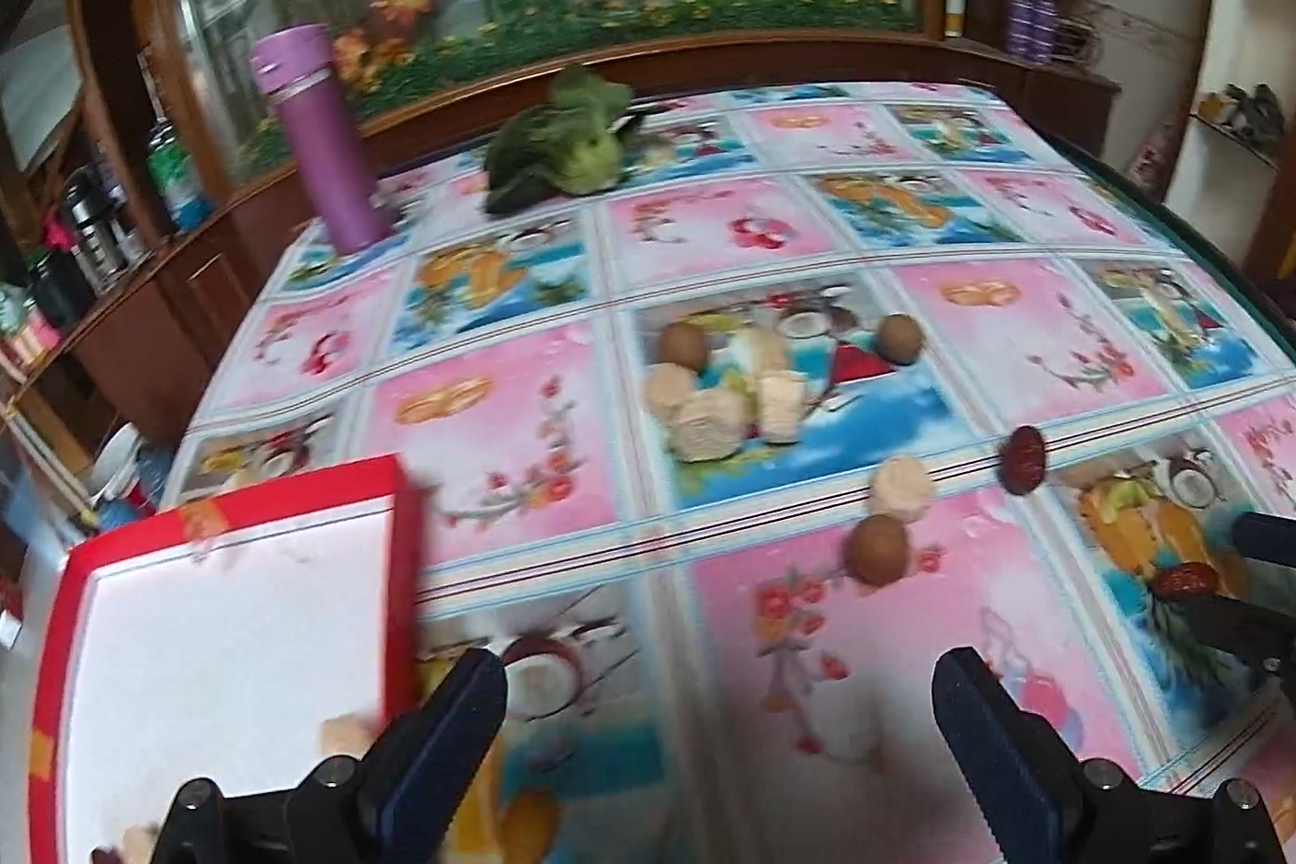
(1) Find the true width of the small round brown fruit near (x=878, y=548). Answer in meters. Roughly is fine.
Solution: About 0.02 m
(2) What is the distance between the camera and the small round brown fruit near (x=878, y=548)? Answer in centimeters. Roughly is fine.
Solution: About 17 cm
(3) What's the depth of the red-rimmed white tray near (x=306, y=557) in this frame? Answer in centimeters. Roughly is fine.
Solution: About 20 cm
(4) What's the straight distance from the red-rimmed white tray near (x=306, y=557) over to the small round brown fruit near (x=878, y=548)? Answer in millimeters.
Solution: About 228 mm
